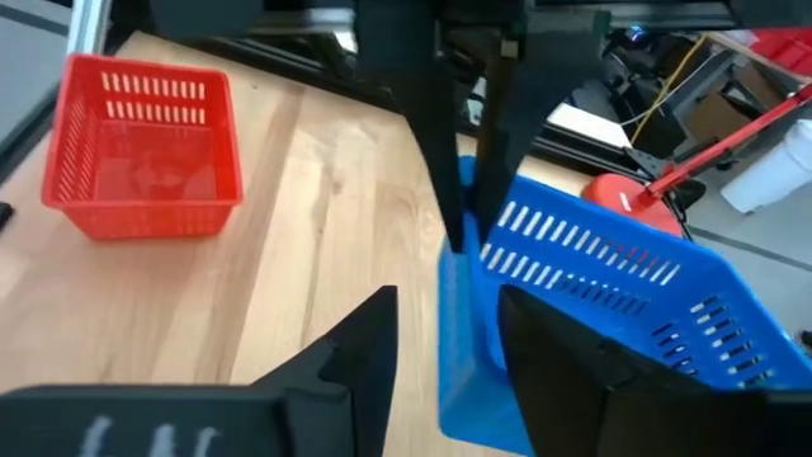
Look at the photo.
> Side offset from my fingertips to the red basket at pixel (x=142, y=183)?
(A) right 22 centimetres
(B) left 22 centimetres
B
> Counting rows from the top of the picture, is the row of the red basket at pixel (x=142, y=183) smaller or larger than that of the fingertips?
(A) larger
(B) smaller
B
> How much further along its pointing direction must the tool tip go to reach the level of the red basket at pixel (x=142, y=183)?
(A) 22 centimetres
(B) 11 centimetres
A
